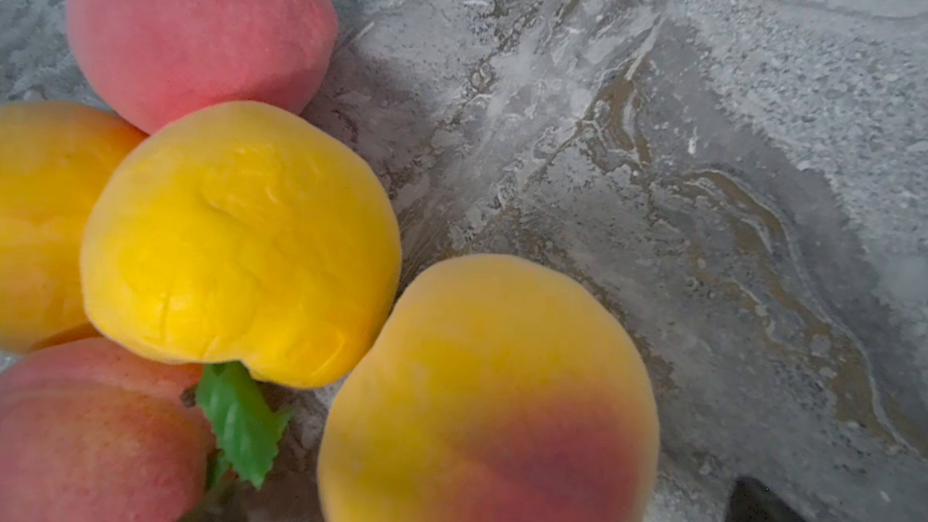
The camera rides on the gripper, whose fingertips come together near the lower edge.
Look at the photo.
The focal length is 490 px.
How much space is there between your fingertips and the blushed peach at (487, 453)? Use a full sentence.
Measured at the fingertips, my distance to the blushed peach at (487, 453) is 15 mm.

